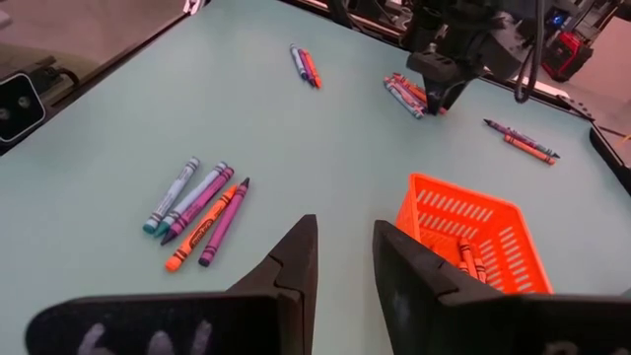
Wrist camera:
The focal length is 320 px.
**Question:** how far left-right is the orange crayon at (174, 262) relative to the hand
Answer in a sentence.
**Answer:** To be in line with the orange crayon at (174, 262), the fingertips should slide 11.6 centimeters to the left.

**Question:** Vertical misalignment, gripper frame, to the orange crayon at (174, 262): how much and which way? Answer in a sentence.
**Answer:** Looking through the wrist camera, the vertical separation between the gripper's forward line and the orange crayon at (174, 262) is 8.0 centimeters down.

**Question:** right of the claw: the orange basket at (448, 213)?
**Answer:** Yes

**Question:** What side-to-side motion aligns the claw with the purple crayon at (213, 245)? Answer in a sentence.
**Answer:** Taken left-right from the claw, the purple crayon at (213, 245) is located 9.3 centimeters to the left.

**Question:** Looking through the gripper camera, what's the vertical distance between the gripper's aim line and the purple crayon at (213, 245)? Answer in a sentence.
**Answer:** Looking through the wrist camera, the vertical separation between the gripper's forward line and the purple crayon at (213, 245) is 7.7 centimeters down.

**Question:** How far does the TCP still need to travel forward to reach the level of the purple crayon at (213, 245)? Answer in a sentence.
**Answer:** The purple crayon at (213, 245) lies ahead of the gripper tips, along the gripper axis, by 11.5 centimeters.

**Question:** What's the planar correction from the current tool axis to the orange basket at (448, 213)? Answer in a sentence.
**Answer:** To center the orange basket at (448, 213) on the tool axis, the gripper moves 11.1 centimeters to the right and 8.3 centimeters down.

